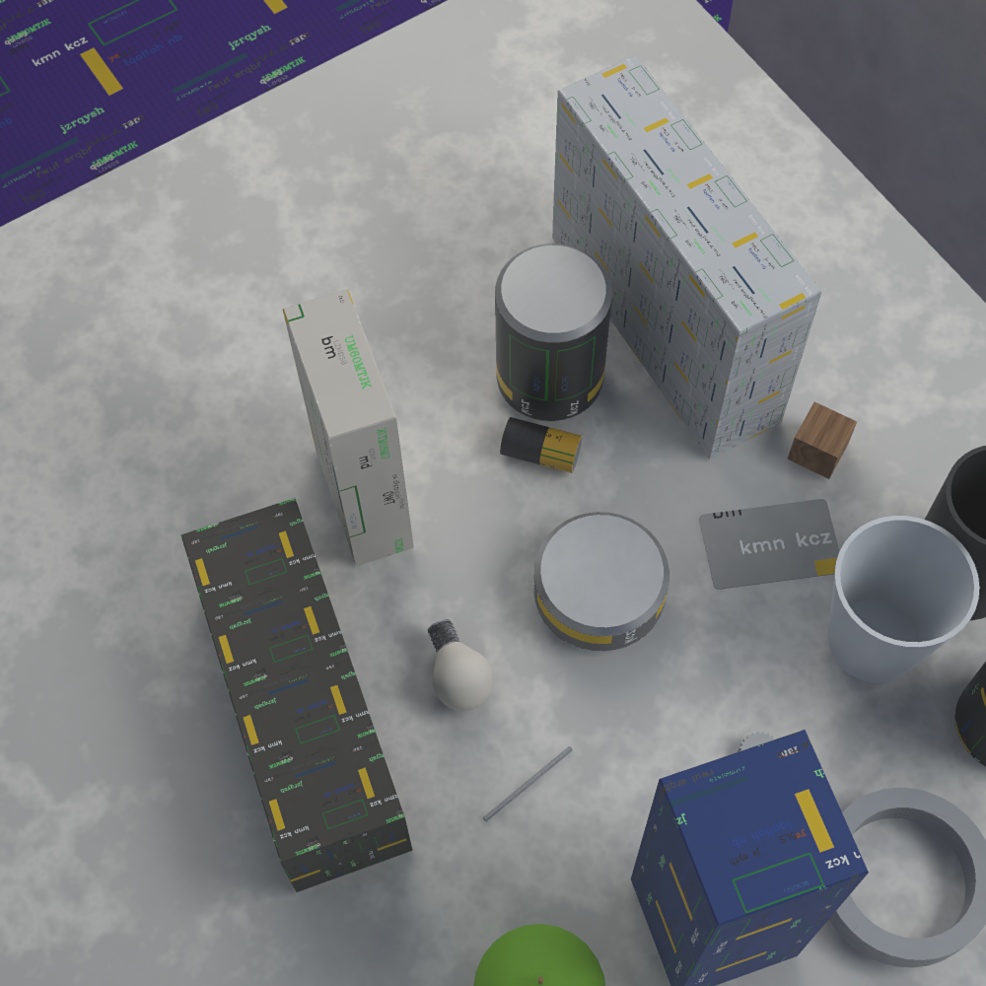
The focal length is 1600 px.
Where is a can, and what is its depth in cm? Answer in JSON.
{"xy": [600, 581], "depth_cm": 99.9}
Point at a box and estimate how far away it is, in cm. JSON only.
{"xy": [296, 696], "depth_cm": 92.7}
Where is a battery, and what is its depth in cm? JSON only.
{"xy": [540, 445], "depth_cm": 105.4}
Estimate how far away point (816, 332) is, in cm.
111.9
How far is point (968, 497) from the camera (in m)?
1.014
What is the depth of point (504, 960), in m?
0.870
